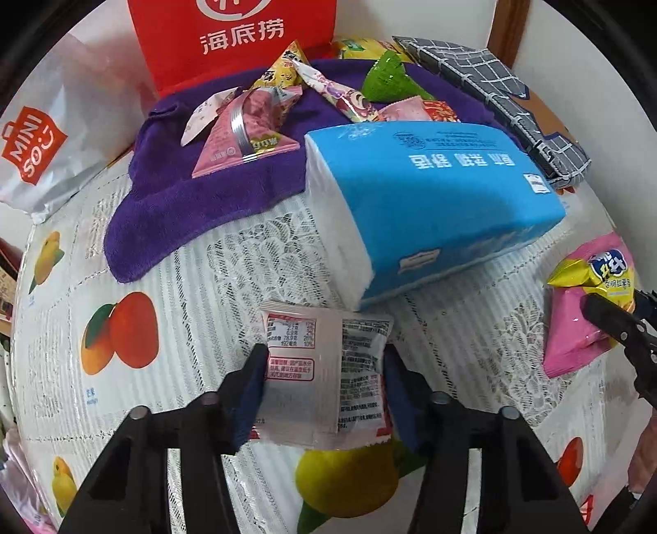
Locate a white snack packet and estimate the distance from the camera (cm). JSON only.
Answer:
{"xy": [328, 382], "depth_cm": 10.0}

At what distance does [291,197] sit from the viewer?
163 millimetres

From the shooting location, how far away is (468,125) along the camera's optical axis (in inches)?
4.70

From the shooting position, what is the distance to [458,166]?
0.100 m

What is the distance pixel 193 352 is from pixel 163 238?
0.249ft

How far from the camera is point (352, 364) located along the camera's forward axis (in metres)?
0.104

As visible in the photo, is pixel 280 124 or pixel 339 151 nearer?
pixel 339 151

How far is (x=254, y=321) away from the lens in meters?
0.132

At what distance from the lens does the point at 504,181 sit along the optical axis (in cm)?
10.0

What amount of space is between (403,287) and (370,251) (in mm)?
43

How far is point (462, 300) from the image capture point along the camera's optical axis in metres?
0.137

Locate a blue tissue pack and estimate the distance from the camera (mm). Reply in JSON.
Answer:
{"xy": [444, 197], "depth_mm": 93}

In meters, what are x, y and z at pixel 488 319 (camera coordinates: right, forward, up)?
(0.103, 0.132, -0.021)

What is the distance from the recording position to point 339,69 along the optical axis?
9.09 inches

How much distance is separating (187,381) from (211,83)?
30.6 centimetres

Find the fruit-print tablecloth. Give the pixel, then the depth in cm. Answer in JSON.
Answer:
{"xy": [122, 336], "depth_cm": 12.3}

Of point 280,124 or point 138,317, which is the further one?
point 280,124

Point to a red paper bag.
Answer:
(233, 37)

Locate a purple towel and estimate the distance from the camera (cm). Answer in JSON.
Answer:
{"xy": [197, 205], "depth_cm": 13.5}

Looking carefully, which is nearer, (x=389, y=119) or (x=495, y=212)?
(x=495, y=212)

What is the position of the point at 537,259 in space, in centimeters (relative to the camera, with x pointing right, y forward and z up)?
(17.6, 15.1, 2.1)

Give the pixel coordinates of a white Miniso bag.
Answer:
(49, 143)
